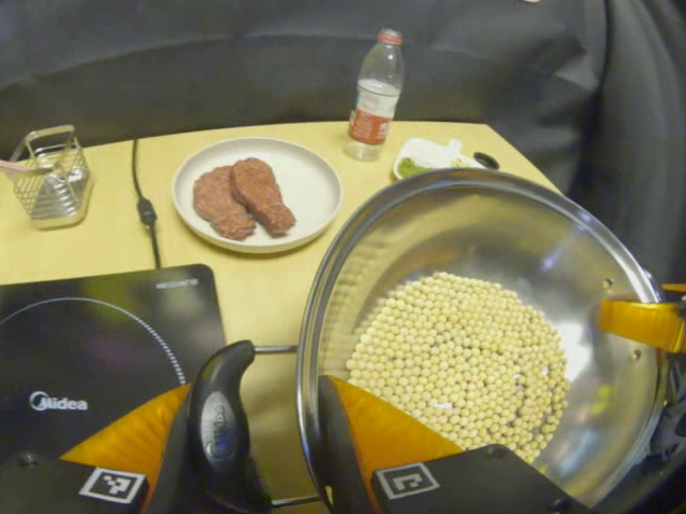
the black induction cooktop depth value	0.197 meters
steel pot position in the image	x=460, y=218
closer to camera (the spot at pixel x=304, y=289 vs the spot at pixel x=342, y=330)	the spot at pixel x=342, y=330
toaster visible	no
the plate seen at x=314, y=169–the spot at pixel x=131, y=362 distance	0.377 meters
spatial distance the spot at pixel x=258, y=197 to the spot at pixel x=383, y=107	0.247 meters
